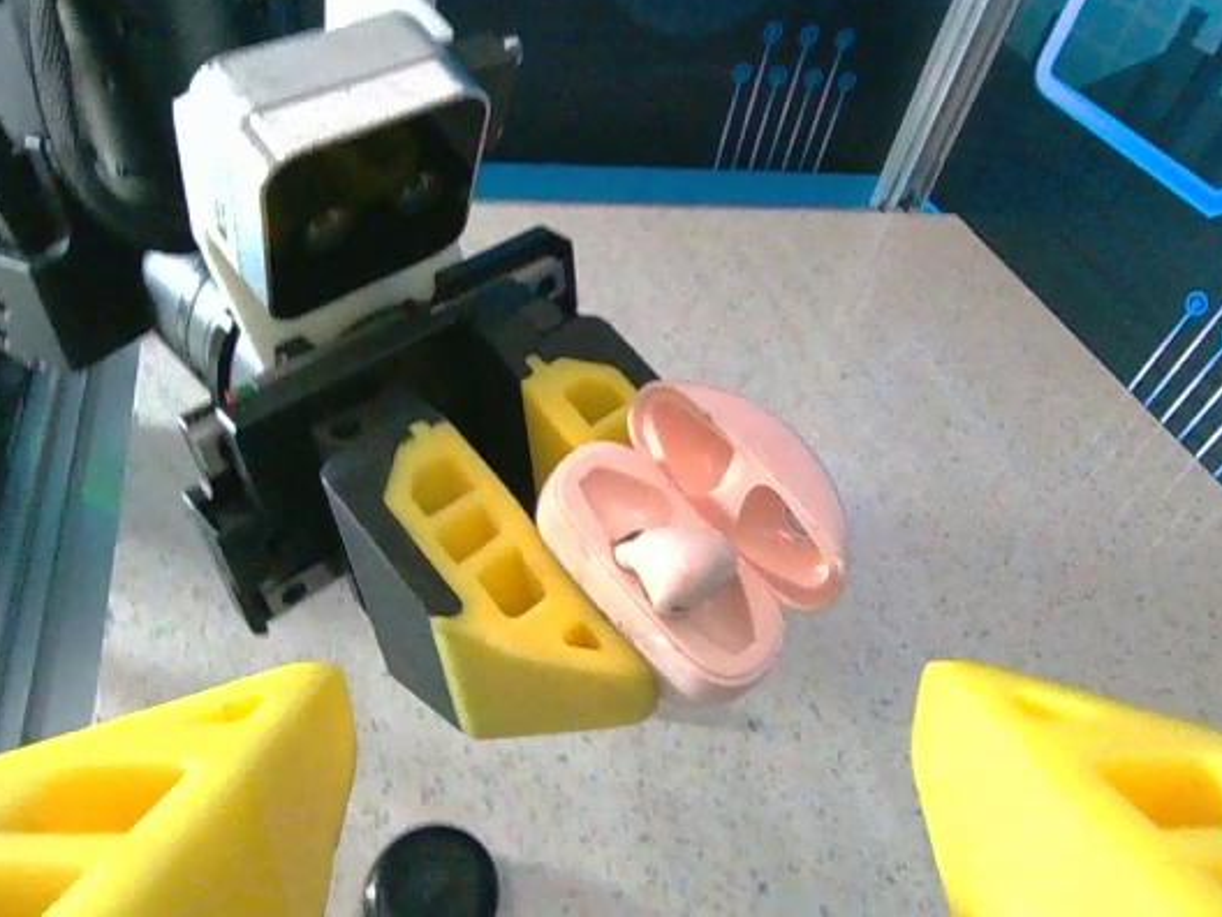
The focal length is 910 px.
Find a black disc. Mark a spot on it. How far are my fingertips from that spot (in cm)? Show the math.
Where the fingertips would meet: pixel (632, 707), depth ≈ 9.3 cm
Black disc: pixel (431, 876), depth ≈ 33.2 cm
Ahead = object depth − fingertip depth = 33.2 − 9.3 = 23.9 cm
Right of the fingertips ≈ -7.1 cm
Down from the fingertips ≈ 15.2 cm
Total distance = √(ahead² + right² + down²) = √(23.9² + (-7.1)² + 15.2²) = 29.2 cm
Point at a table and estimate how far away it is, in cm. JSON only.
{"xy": [987, 503], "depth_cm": 57.7}
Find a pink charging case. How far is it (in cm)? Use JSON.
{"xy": [644, 635], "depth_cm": 14.7}
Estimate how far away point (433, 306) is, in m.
0.204
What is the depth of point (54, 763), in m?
0.070
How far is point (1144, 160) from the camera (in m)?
0.699
